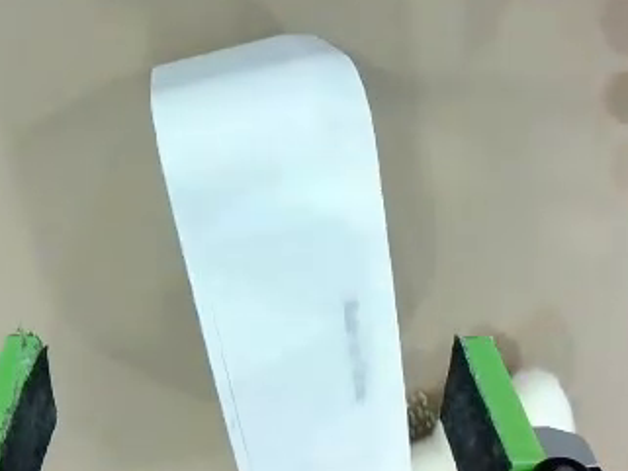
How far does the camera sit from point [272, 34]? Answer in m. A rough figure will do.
0.20 meters
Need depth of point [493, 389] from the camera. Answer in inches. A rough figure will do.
5 inches
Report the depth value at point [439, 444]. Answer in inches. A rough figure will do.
10 inches
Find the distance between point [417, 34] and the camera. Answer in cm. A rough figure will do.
21 centimeters
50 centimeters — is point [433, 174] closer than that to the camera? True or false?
true
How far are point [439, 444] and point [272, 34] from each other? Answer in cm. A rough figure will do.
16 centimeters
